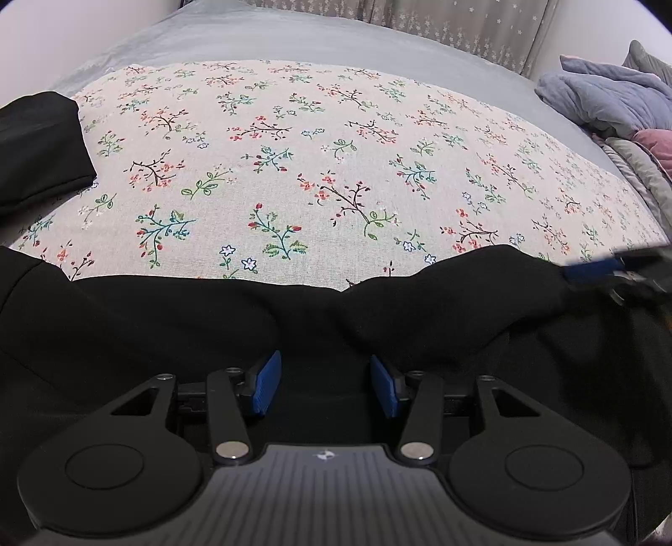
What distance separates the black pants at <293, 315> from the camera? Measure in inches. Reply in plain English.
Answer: Along the camera's viewing axis, the black pants at <293, 315> is 5.3 in out.
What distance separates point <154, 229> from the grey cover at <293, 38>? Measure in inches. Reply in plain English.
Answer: The 3D distance between point <154, 229> and the grey cover at <293, 38> comes to 22.6 in.
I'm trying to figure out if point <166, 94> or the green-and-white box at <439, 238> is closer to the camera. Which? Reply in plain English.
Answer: I can't tell, because I don't see any green-and-white box.
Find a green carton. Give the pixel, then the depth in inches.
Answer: I can't answer that: there isn't a green carton in the photo.
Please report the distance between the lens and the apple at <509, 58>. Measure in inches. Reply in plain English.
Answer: No apple in view, so I can't say.
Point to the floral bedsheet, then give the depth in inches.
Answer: <336, 167>, 8.9 in
